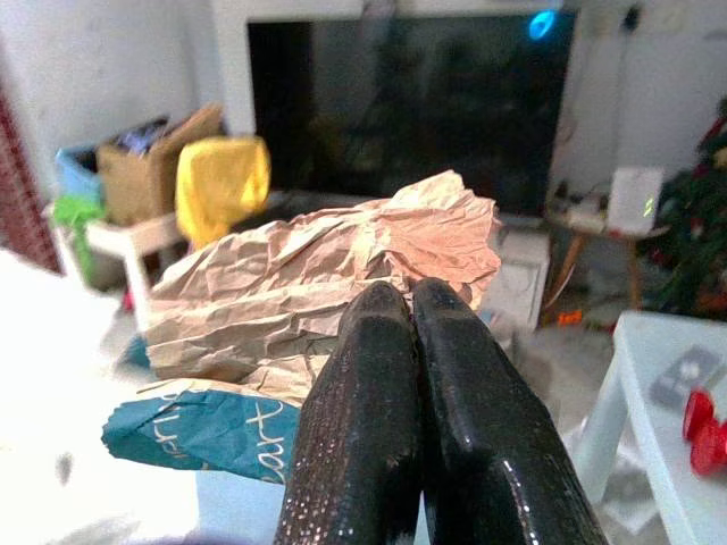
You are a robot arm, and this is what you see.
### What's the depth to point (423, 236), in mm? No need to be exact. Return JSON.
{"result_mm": 134}

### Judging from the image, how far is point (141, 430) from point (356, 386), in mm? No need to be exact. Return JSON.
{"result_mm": 74}

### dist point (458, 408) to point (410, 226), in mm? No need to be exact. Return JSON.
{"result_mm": 82}

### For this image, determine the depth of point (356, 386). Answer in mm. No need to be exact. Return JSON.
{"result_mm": 61}

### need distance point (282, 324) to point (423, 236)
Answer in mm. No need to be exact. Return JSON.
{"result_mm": 47}

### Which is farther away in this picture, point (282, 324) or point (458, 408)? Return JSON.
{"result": "point (282, 324)"}

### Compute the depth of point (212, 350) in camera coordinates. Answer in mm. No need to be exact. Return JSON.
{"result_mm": 121}

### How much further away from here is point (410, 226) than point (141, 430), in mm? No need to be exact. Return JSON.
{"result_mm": 27}

